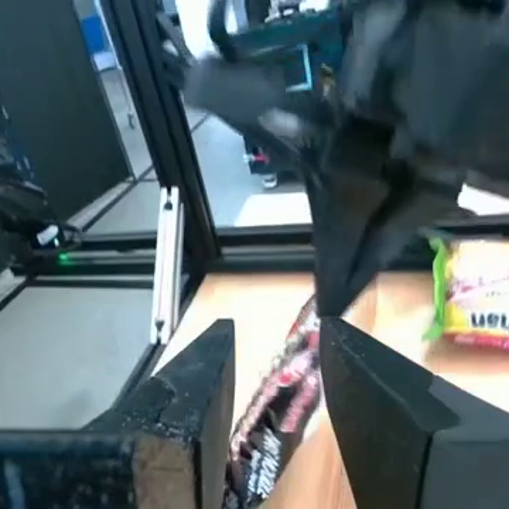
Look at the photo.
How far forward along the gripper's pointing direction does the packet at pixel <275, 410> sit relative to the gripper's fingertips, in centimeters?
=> About 10.8 centimeters
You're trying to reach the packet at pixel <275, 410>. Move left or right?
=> Right
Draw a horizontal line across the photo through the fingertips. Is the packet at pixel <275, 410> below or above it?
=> Below
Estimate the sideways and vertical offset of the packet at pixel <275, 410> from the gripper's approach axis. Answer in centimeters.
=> Right by 1.4 centimeters and down by 11.0 centimeters
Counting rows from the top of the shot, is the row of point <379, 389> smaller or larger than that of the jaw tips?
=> Larger
